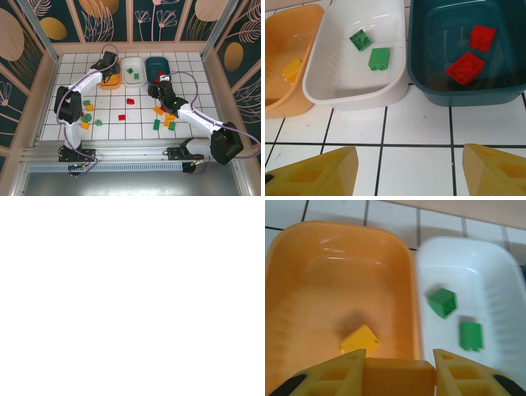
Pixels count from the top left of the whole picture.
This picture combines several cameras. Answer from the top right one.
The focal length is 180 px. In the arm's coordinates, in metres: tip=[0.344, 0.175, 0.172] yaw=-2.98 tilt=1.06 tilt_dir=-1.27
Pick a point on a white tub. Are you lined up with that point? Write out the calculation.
White tub: at (349, 97)
Going straight down, the gripper lands at: (441, 184)
Error right in the picture: about -0.100 m
Error up in the picture: about 0.099 m
Picture right, in the arm's axes = (cos(yaw), sin(yaw)) = (cos(-2.98), sin(-2.98)) = (-0.987, -0.161)
Picture up, in the arm's axes = (-sin(yaw), cos(yaw)) = (0.161, -0.987)
Move = error right * picture right + error up * picture up = -0.100 * (-0.987, -0.161) + 0.099 * (0.161, -0.987) = (0.115, -0.082) m
New position = tip + move = (0.344, 0.175) + (0.115, -0.082) = (0.459, 0.093) m
Length of the move = sqrt(0.115^2 + (-0.082)^2) = 0.141 m
Lined up (within 0.02 m)? 0.141 >= 0.02, so no
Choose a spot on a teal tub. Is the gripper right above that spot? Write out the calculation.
Teal tub: at (465, 97)
Going straight down, the gripper lands at: (441, 184)
Error right in the picture: about 0.044 m
Error up in the picture: about 0.083 m
Picture right, in the arm's axes = (cos(yaw), sin(yaw)) = (cos(-2.98), sin(-2.98)) = (-0.987, -0.161)
Picture up, in the arm's axes = (-sin(yaw), cos(yaw)) = (0.161, -0.987)
Move = error right * picture right + error up * picture up = 0.044 * (-0.987, -0.161) + 0.083 * (0.161, -0.987) = (-0.030, -0.089) m
New position = tip + move = (0.344, 0.175) + (-0.030, -0.089) = (0.314, 0.086) m
Length of the move = sqrt((-0.030)^2 + (-0.089)^2) = 0.094 m
Lined up (within 0.02 m)? 0.094 >= 0.02, so no
